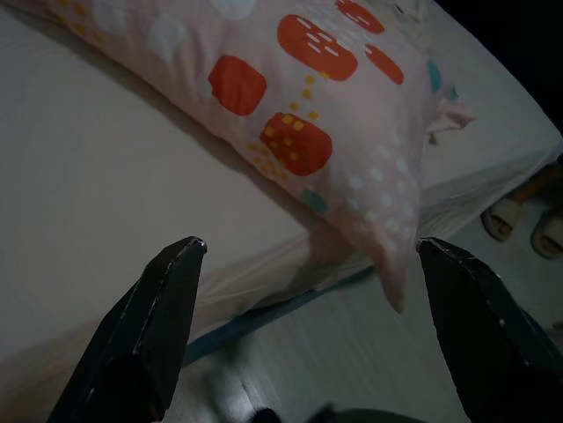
distance camera to pixel x=421, y=54: 51.2 cm
pixel x=120, y=330 distance to camera: 7.0 cm
pixel x=369, y=185 distance from viewpoint: 37.2 cm
pixel x=183, y=159 z-depth: 42.8 cm
pixel x=179, y=316 distance to camera: 9.1 cm
measured depth of pixel x=291, y=153: 38.5 cm
